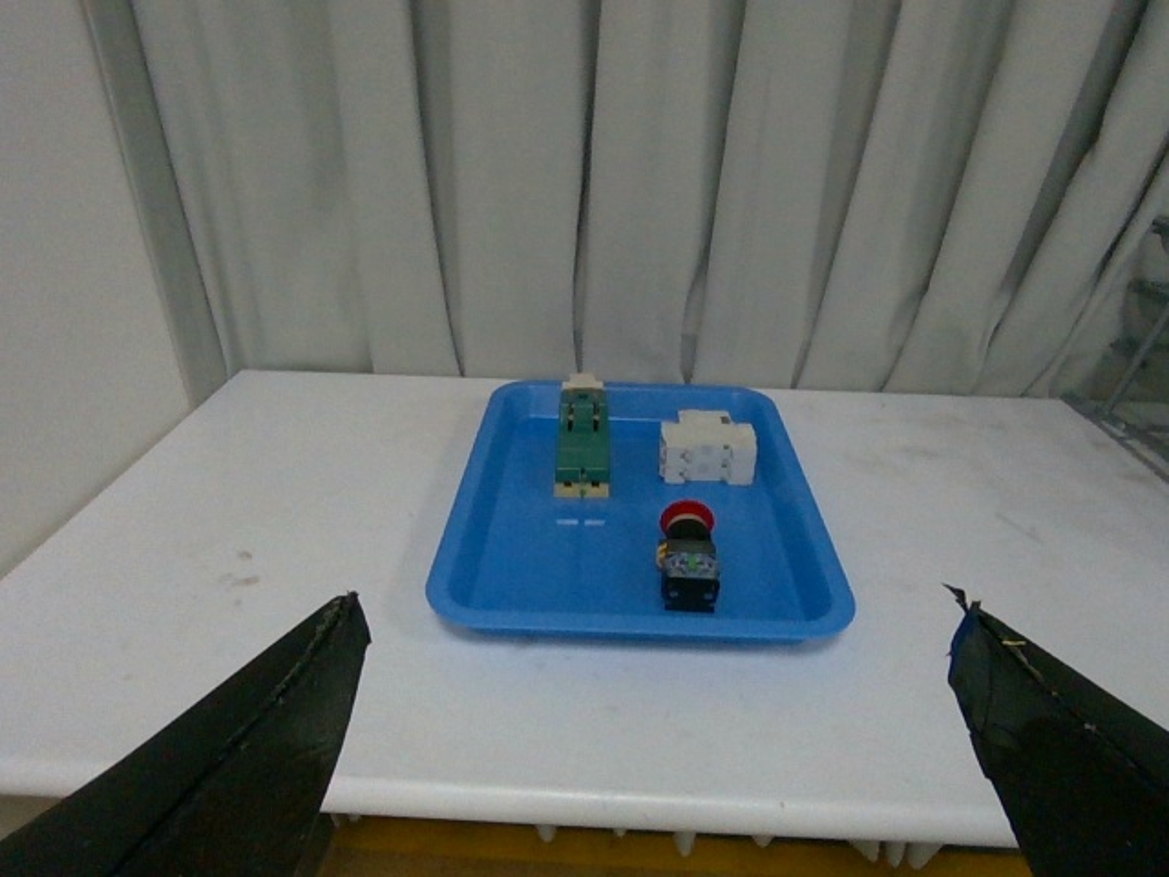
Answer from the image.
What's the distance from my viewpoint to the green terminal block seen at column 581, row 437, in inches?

Roughly 23.6 in.

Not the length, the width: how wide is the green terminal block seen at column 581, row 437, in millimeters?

About 42 mm, judging by the image.

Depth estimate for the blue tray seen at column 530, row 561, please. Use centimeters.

That's 51.1 cm.

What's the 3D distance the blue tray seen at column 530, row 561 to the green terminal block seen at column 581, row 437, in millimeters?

The distance is about 130 mm.

